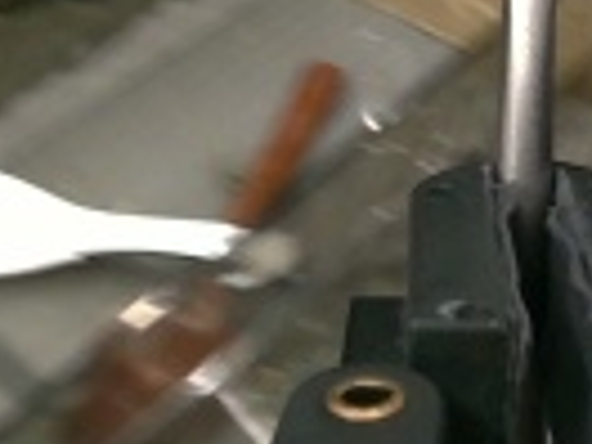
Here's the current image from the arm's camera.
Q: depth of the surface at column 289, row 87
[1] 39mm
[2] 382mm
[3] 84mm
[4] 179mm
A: [2]
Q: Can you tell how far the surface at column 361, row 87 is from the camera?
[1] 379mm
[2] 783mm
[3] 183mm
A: [1]
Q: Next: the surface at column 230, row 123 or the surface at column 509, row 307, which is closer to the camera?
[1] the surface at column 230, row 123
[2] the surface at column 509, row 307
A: [2]
